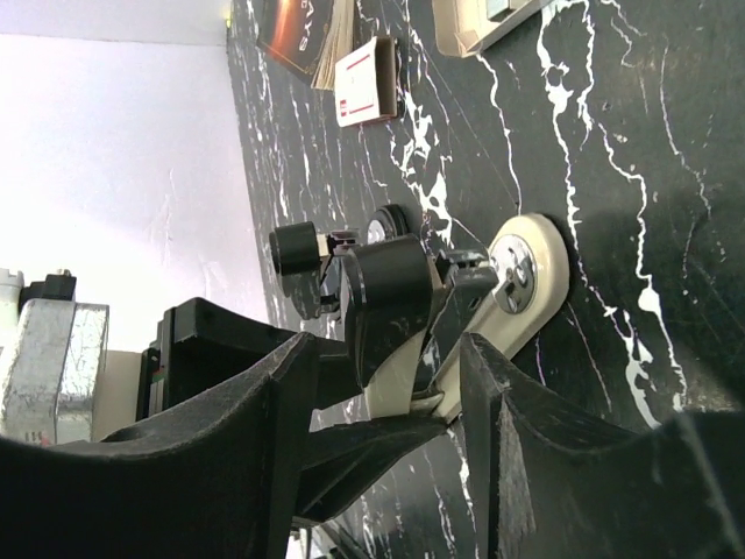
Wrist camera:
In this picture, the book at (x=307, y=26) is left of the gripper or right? To bring the tool in line with the book at (x=307, y=26), nudge it left.
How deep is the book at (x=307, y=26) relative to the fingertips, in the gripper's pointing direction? Along the gripper's pointing direction, the book at (x=307, y=26) lies ahead of the fingertips by 27.5 centimeters.
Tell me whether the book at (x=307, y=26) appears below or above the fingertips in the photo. In the photo, the book at (x=307, y=26) is above the fingertips.
